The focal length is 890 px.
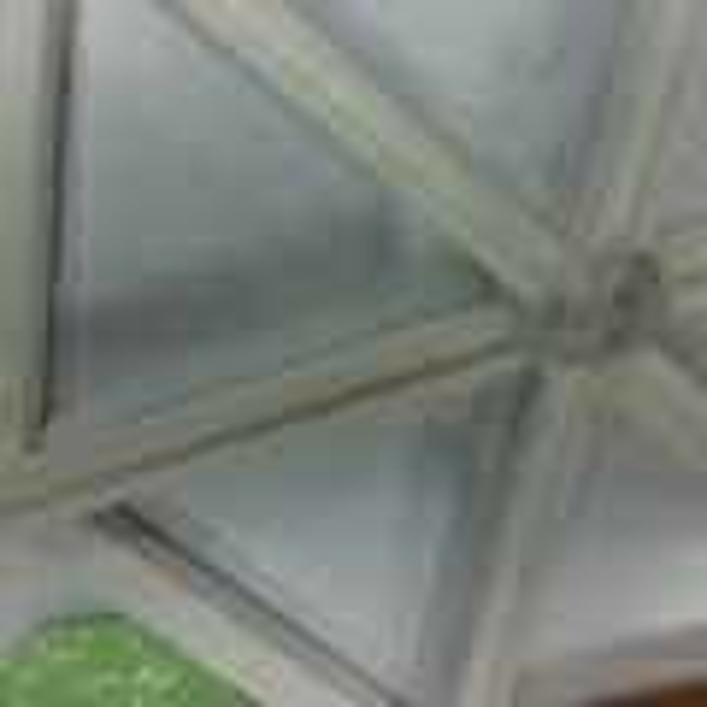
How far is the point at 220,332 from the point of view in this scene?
5.23 inches

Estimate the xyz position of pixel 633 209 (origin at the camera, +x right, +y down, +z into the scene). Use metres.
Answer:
(0.033, -0.022, 0.117)

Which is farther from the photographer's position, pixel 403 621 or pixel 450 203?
pixel 403 621

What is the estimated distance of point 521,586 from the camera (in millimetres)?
133

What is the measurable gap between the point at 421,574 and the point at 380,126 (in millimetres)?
75

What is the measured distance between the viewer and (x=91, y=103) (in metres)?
0.122

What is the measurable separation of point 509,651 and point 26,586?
8.0cm

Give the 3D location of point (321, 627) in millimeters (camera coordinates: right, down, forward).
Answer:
(-11, 43, 156)

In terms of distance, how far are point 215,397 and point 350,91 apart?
4.7 centimetres

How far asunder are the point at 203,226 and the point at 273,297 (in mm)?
14

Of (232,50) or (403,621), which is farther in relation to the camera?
(403,621)

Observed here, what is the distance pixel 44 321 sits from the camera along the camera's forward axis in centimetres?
13.2

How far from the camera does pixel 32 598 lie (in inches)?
5.90

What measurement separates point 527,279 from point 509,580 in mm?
46

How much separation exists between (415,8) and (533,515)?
2.79 inches

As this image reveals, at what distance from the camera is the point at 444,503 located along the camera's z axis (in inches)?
5.78

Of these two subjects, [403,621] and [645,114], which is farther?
[403,621]

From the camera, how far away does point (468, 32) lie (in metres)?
0.119

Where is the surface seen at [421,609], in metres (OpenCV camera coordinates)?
(0.007, 0.040, 0.155)

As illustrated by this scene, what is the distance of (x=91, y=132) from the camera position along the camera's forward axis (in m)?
0.124

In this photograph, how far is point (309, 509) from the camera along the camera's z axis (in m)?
0.148
